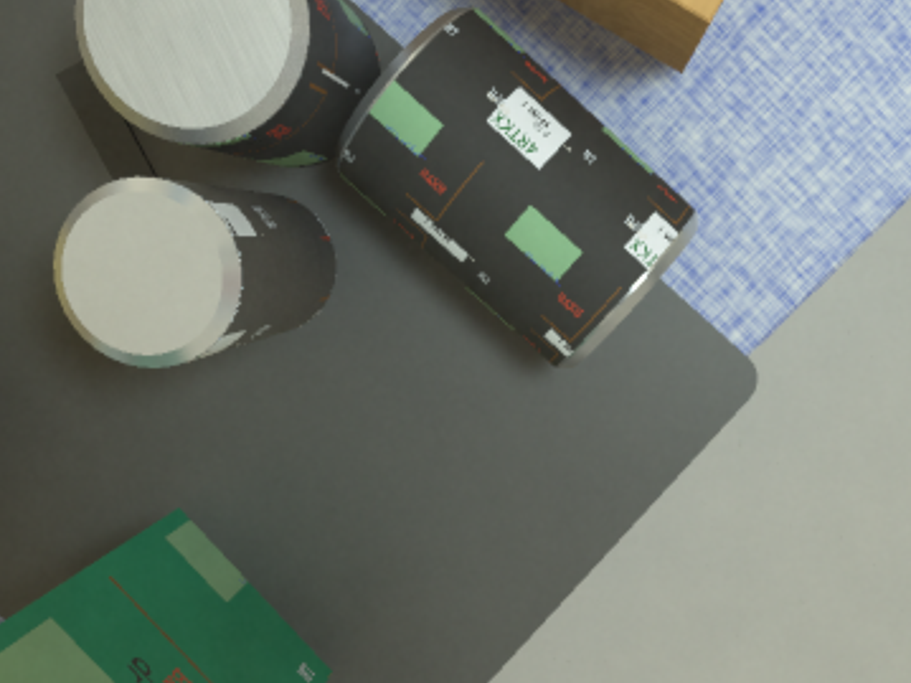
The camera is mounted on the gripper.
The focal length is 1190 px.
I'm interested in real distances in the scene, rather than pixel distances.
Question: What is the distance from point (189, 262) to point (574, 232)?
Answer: Approx. 5 in

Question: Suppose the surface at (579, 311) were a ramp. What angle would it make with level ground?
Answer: Approx. 23°

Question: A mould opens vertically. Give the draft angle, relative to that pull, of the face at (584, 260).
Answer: Approx. 88°

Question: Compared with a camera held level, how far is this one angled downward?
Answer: Approx. 82°

